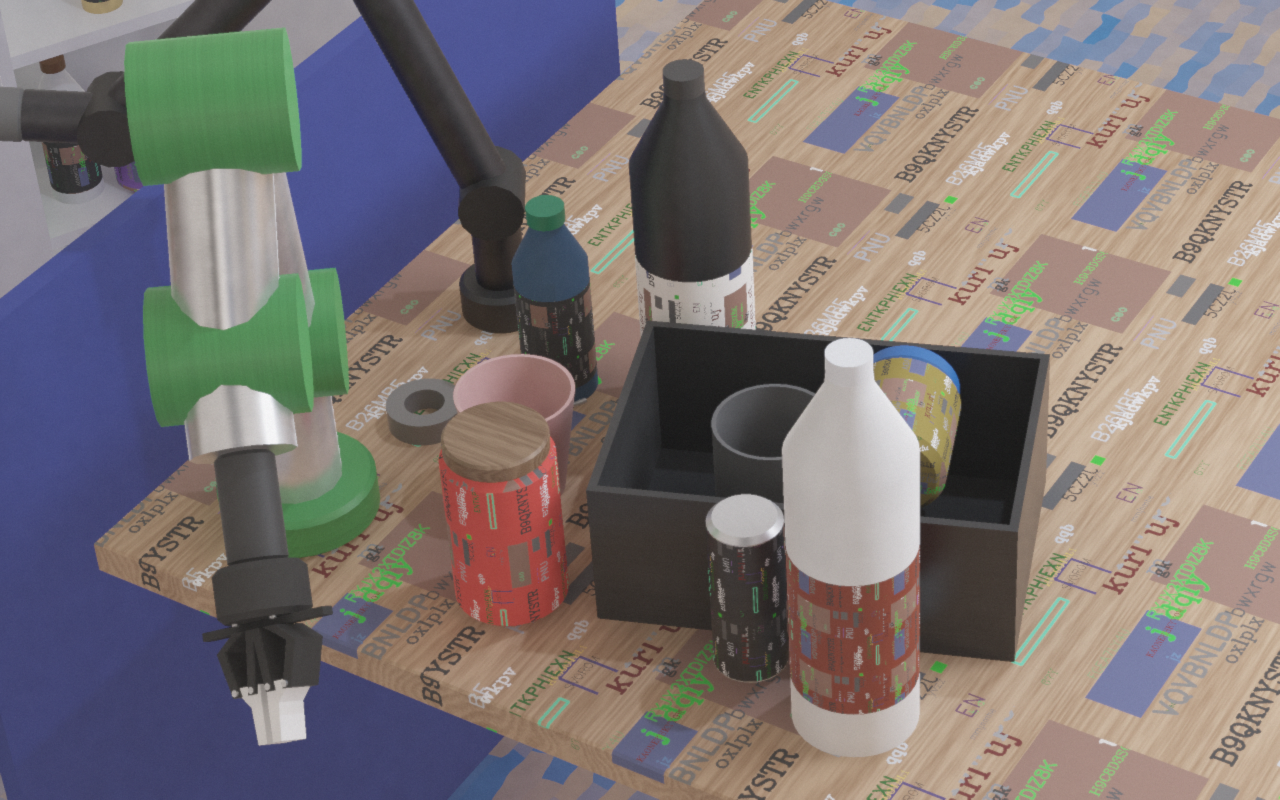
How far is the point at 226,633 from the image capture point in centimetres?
196.8

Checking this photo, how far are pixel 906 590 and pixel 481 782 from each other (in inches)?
51.53

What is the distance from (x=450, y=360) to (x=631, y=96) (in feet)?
1.344

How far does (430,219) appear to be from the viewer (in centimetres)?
280.5

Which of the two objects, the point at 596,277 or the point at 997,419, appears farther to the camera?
the point at 596,277

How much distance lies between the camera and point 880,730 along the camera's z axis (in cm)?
201.8

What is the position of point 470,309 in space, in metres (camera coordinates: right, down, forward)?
(-0.137, -0.073, 2.426)

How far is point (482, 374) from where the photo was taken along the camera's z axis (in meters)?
2.253

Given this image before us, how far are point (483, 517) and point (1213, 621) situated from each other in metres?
0.520

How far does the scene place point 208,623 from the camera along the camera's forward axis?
268.3 centimetres

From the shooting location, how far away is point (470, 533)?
6.887 ft

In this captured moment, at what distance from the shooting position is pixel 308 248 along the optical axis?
264.5cm

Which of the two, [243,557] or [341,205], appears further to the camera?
[341,205]

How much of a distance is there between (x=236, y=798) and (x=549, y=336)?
72.4 cm

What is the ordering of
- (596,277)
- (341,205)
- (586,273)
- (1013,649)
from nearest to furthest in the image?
(1013,649) < (586,273) < (596,277) < (341,205)

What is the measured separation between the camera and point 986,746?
2030mm

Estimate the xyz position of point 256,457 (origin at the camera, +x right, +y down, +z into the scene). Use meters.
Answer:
(-0.250, 0.037, 1.950)
